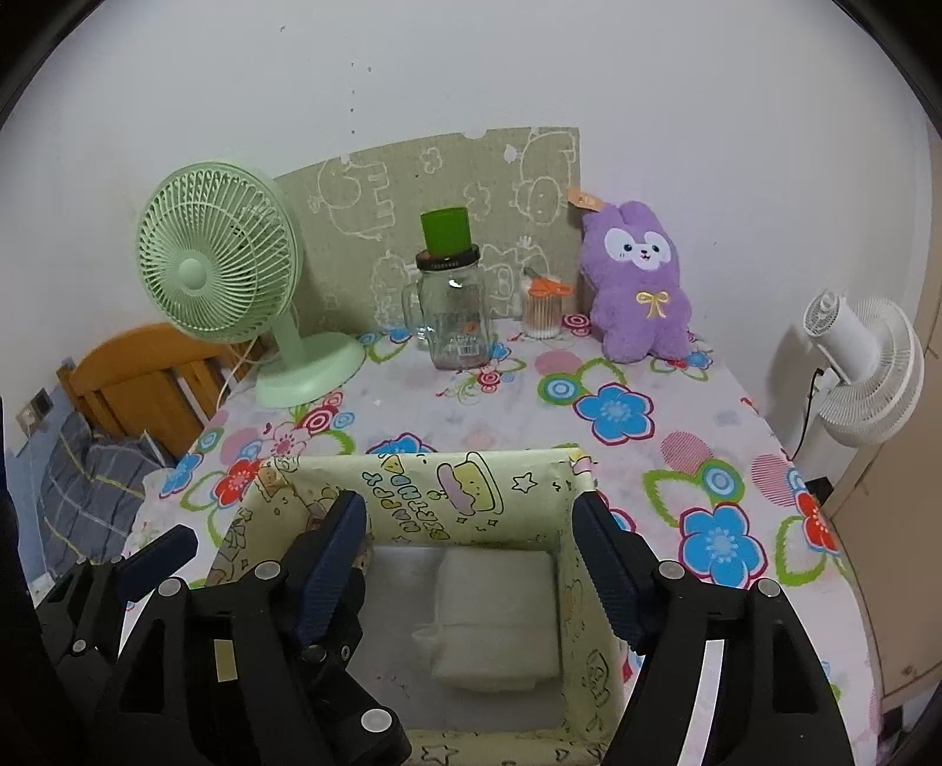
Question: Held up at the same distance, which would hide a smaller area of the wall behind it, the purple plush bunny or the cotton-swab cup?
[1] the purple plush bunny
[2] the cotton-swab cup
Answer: 2

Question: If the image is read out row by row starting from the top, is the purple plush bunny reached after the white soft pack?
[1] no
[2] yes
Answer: 1

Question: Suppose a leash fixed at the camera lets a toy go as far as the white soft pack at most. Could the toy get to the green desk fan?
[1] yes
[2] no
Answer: 2

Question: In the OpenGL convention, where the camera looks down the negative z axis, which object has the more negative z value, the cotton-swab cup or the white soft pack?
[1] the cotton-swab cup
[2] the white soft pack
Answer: 1

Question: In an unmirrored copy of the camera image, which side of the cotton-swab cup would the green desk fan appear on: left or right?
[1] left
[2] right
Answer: 1

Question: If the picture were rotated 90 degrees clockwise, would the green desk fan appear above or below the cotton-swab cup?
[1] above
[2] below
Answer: 1

